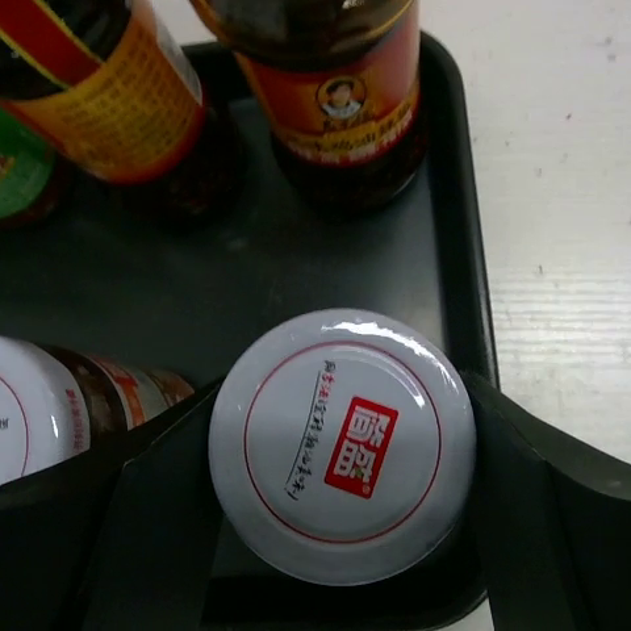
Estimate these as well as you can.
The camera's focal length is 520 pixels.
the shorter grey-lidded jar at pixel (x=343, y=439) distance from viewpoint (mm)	107
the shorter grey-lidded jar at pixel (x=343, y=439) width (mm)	57
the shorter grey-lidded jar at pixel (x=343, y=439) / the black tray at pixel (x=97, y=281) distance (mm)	178
